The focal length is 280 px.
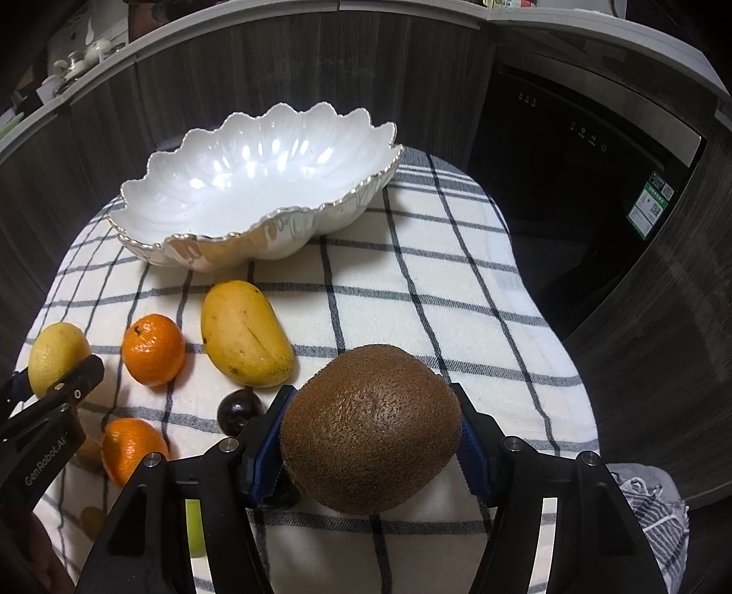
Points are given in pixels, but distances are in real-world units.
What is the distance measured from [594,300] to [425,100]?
0.635m

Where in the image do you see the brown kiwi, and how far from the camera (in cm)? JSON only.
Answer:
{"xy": [371, 430], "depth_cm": 6.9}

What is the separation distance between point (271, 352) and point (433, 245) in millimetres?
160

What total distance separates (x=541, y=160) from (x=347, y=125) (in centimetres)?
38.2

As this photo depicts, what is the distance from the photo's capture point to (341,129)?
274 mm

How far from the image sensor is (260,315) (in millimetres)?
150

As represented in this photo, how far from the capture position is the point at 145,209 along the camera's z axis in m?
0.200

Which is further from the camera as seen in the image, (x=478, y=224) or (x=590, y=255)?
(x=590, y=255)

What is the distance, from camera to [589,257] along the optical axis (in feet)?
1.091

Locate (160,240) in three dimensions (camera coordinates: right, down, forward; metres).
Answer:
(-0.190, -0.068, 0.199)

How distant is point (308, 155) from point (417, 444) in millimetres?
326

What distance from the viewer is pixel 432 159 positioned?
333 millimetres

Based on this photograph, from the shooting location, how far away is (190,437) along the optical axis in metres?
0.130

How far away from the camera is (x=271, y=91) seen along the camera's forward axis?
0.528 meters

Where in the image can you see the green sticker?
(650, 208)

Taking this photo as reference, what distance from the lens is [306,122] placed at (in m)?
0.284

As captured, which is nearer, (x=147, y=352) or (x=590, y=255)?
(x=147, y=352)

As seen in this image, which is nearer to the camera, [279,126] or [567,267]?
[279,126]

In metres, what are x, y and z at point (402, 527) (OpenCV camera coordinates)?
(0.016, 0.108, 0.113)
